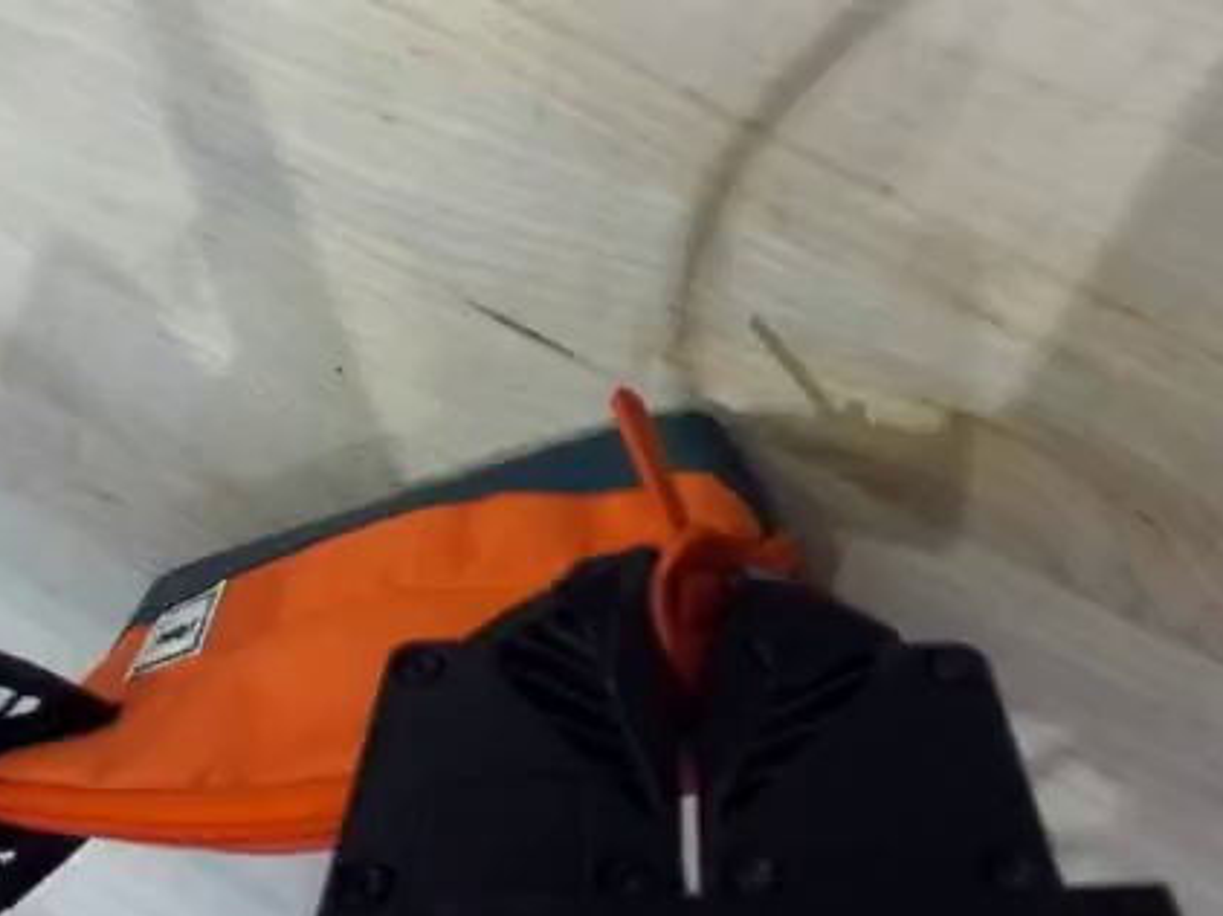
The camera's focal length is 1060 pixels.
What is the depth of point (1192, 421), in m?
0.21
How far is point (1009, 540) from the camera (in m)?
0.23
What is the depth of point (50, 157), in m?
0.29
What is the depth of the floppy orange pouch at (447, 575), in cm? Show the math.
Actual size ≈ 16.6 cm
Edges: (65, 831), (694, 412)
Size in pixels = sqrt((694 - 65)^2 + (831 - 412)^2) = 756 px
Distance = focal length * actual size / size in pixels = 1060 * 16.6 / 756 = 23.3 cm
